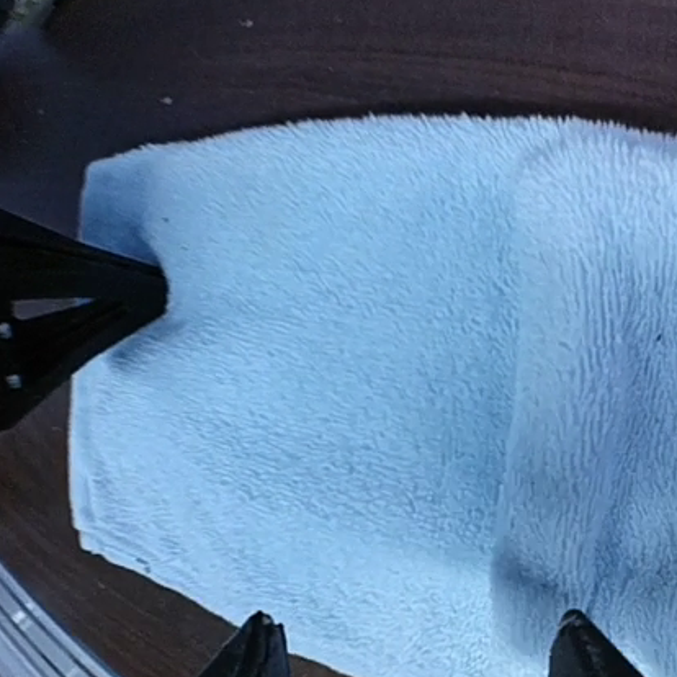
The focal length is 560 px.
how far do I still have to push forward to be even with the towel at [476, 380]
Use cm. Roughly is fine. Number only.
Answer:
6
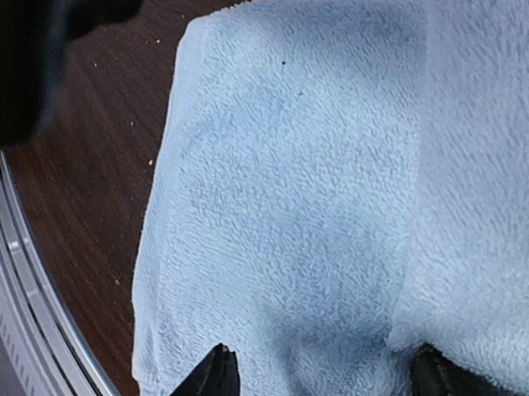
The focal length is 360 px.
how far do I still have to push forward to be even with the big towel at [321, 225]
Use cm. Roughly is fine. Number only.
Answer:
3
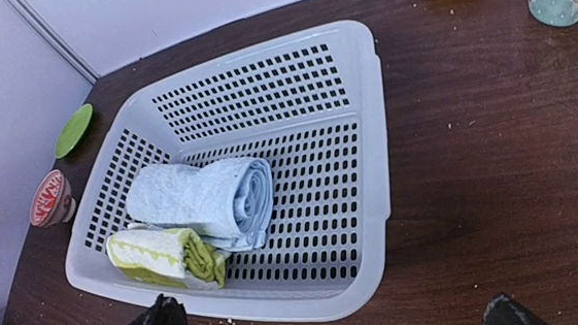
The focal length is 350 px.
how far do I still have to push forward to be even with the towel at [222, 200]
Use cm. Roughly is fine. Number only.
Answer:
20
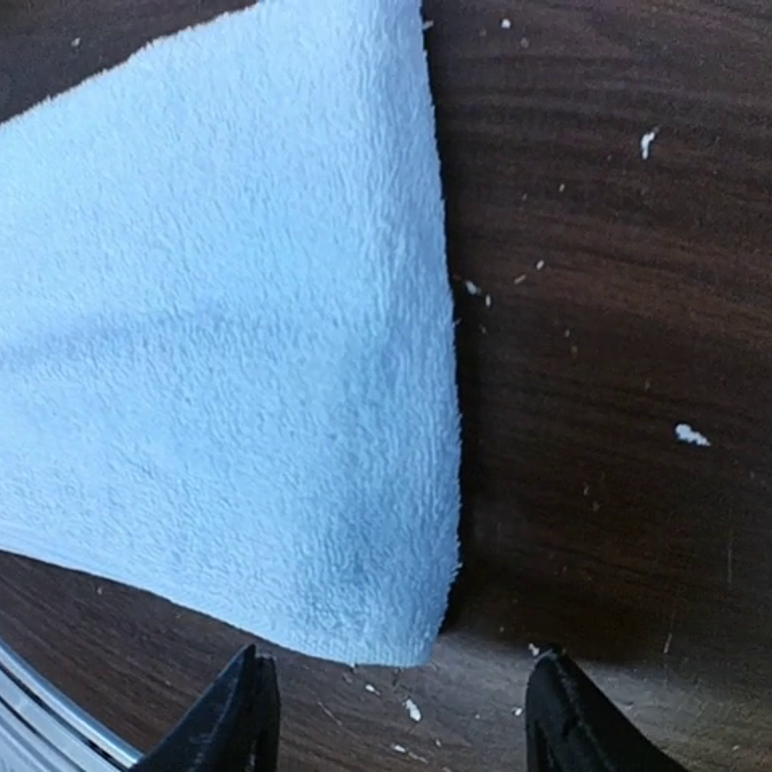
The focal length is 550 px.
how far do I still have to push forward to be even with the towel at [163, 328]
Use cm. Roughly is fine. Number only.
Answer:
7
